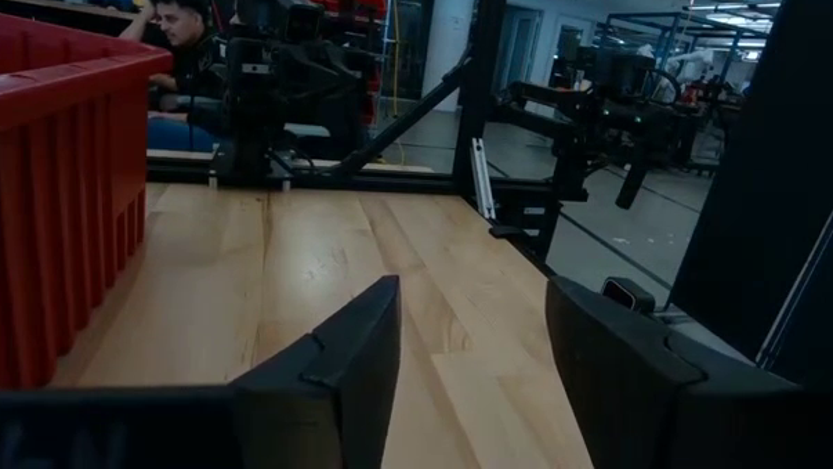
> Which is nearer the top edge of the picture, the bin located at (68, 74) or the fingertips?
The bin located at (68, 74).
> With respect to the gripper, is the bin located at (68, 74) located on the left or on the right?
Left.
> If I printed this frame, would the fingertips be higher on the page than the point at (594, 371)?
Yes.
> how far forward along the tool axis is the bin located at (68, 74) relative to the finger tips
164mm.
